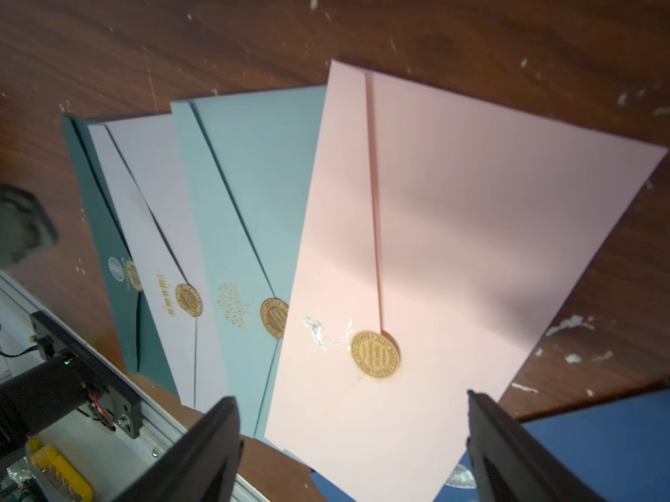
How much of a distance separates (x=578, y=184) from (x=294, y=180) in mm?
119

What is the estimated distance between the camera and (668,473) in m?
0.103

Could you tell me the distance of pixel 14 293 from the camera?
37.5 cm

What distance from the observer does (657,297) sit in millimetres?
94

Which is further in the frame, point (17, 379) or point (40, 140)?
point (17, 379)

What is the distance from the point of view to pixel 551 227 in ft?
0.342

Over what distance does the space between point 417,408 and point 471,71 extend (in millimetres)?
144

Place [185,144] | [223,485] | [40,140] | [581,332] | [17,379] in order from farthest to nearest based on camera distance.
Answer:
1. [17,379]
2. [40,140]
3. [185,144]
4. [581,332]
5. [223,485]

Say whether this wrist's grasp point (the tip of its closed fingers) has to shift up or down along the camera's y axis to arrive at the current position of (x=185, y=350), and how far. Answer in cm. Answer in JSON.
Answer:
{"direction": "down", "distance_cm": 2.5}

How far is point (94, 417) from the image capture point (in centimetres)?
37.8

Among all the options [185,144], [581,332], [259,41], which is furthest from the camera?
[185,144]

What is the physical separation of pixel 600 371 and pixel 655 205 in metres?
0.060

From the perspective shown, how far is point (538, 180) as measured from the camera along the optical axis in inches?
4.05

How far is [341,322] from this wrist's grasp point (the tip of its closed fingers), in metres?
0.060

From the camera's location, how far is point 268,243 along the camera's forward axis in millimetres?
165

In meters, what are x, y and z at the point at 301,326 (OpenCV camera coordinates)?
(-0.020, 0.042, 0.167)

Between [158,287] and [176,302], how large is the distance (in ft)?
0.069

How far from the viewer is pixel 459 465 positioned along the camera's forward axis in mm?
141

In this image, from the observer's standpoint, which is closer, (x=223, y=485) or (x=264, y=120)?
(x=223, y=485)

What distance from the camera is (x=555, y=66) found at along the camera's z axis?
0.309 ft

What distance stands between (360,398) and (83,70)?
11.27 inches

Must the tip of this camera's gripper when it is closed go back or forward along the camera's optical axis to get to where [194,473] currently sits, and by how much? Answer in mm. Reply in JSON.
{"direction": "back", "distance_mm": 23}

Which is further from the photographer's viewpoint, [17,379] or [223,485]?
[17,379]

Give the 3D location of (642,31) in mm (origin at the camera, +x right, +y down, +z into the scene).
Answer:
(94, -63, 84)

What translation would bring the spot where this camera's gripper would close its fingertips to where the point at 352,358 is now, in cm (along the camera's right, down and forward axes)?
(0.8, 0.5, 6.0)

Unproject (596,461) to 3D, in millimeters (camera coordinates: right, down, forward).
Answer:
(107, 81, 113)

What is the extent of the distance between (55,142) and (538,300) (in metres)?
0.367
